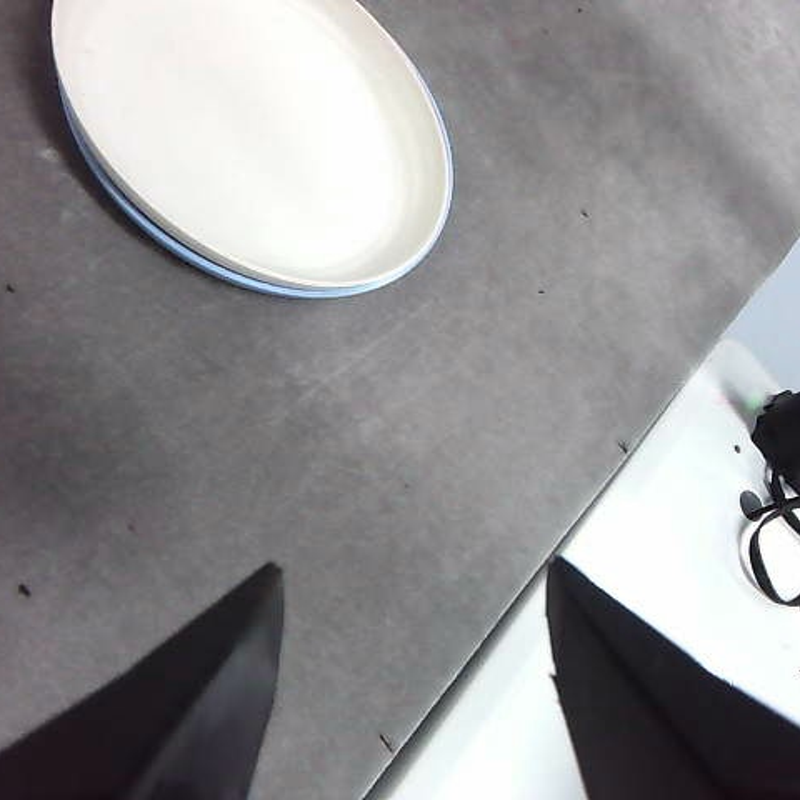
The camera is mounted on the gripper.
The distance separating the blue plate at pixel column 180, row 250 from the fingertips is 26 cm.
The gripper's vertical error to the white plate at pixel column 252, row 137, expressed in its own frame, is 6 cm up.
Measured against the claw, the white plate at pixel column 252, row 137 lies left.
Looking down the gripper's axis, the fingertips are behind the white plate at pixel column 252, row 137 by 31 cm.
